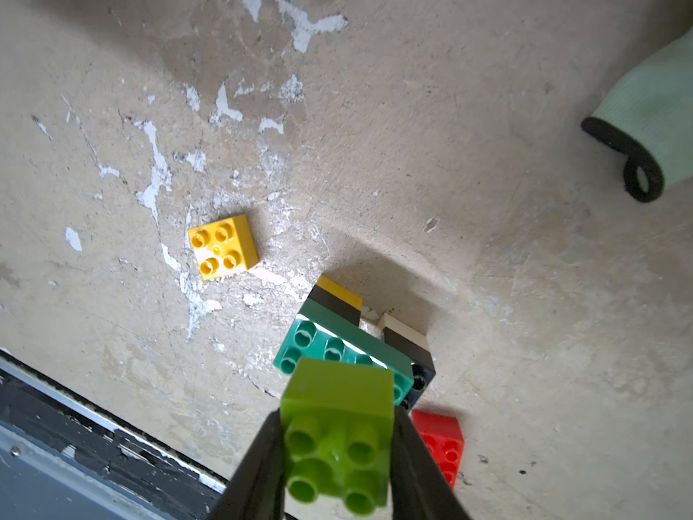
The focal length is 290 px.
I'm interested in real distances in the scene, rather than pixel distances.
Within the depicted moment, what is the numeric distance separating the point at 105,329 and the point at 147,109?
16.0 cm

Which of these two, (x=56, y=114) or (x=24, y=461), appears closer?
(x=56, y=114)

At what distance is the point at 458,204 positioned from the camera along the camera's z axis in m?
0.176

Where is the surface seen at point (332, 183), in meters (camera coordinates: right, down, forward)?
(-0.009, -0.044, 0.181)

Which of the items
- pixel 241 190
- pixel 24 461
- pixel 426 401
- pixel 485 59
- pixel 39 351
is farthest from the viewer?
pixel 24 461

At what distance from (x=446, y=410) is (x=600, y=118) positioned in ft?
0.594

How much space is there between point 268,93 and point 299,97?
0.019m

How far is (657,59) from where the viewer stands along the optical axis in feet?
0.453

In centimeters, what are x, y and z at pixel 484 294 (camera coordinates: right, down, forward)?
(8.5, 2.0, 18.7)

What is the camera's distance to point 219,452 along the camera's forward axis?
240mm

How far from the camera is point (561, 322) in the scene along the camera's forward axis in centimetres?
18.6

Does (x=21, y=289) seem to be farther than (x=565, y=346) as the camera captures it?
Yes

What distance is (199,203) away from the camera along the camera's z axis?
19.2 cm

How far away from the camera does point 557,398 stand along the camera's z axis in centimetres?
19.8

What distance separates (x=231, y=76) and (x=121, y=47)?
7.3cm

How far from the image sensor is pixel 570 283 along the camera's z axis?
0.181 m

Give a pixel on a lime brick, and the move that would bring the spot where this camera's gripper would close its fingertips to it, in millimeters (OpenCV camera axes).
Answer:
(340, 396), offset (2, -14, -12)

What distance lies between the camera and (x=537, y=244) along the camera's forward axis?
0.582 feet
